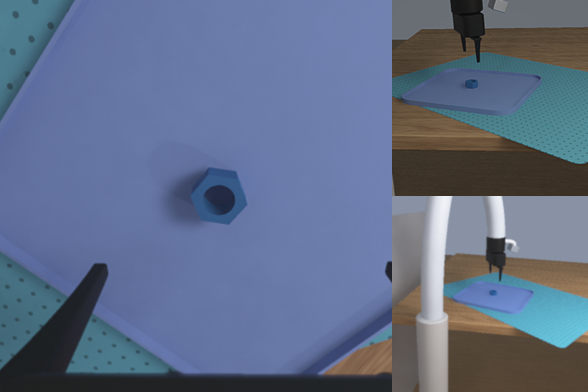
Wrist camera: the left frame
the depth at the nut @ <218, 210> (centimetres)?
16.9
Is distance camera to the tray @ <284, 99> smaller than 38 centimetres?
Yes
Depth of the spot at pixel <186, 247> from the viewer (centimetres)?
18.8
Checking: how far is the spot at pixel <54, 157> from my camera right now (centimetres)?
17.2
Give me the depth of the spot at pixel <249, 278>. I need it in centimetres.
19.3
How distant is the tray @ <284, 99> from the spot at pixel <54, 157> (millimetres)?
126
